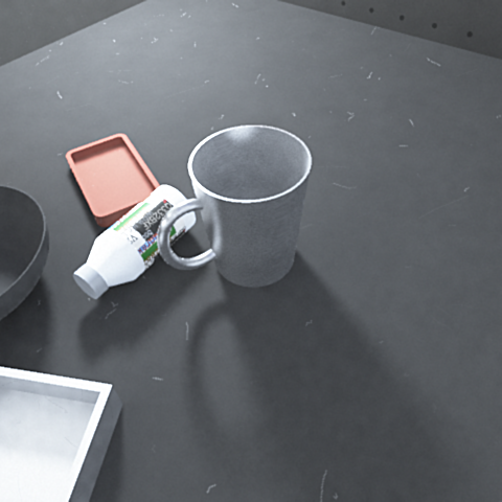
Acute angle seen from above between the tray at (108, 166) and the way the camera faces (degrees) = 27
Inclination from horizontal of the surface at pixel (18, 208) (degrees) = 64
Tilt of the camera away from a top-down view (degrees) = 41
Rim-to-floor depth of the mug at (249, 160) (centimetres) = 10.8
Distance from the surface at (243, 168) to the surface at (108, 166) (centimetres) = 20.5
